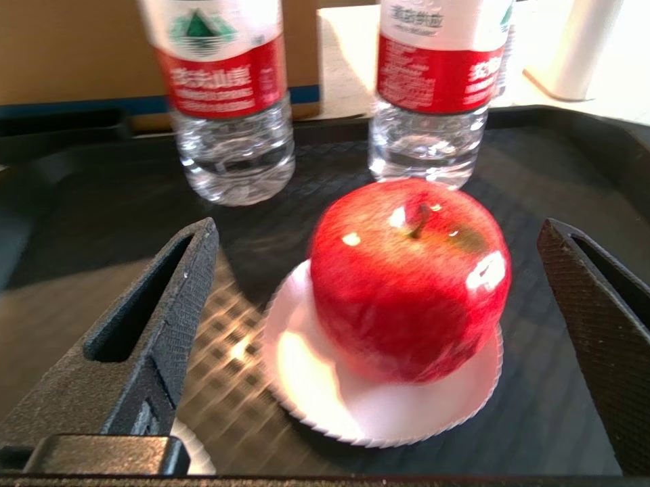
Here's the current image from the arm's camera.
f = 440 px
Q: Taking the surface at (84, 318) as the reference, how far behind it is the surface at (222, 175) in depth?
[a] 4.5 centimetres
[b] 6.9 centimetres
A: [a] 4.5 centimetres
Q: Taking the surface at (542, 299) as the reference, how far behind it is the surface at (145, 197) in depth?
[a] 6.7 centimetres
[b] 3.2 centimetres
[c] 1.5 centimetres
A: [a] 6.7 centimetres
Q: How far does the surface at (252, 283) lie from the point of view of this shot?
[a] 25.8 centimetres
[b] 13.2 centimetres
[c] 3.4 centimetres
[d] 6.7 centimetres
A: [a] 25.8 centimetres
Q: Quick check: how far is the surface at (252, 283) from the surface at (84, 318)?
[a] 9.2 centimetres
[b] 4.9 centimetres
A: [a] 9.2 centimetres
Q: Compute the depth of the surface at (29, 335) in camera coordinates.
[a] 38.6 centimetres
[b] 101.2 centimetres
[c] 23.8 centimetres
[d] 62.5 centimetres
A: [c] 23.8 centimetres
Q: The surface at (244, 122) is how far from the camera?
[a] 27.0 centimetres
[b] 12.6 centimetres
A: [a] 27.0 centimetres
